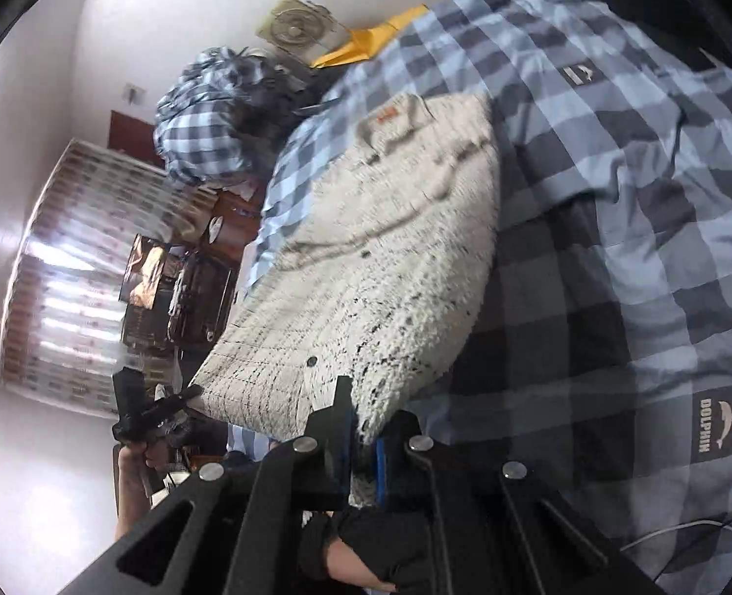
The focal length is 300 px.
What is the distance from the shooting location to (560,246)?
0.22 meters

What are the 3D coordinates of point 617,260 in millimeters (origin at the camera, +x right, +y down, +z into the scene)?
(204, -33, 179)

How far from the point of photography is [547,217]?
0.23m

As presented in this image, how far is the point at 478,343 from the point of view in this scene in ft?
0.84

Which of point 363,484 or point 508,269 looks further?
point 508,269

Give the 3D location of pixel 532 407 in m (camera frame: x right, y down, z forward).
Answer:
(0.136, 0.088, 0.205)

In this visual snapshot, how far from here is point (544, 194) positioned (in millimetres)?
236

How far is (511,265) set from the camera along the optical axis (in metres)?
0.25

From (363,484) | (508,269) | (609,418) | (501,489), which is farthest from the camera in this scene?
(508,269)

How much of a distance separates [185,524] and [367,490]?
0.06 metres

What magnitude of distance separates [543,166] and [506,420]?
243 mm

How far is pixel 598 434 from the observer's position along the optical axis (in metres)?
0.16

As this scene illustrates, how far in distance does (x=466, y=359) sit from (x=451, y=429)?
67 mm

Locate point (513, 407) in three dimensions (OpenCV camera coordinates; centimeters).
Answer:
(12.3, 9.0, 21.7)

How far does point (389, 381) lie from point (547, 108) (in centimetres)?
35.3

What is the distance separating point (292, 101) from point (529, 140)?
0.94 meters

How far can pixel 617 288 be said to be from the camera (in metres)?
0.18

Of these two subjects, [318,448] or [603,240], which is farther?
[603,240]

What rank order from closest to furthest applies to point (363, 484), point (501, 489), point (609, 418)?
1. point (501, 489)
2. point (363, 484)
3. point (609, 418)

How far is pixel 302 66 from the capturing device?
0.85 meters

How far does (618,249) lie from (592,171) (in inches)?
3.05

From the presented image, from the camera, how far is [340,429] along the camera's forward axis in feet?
0.29
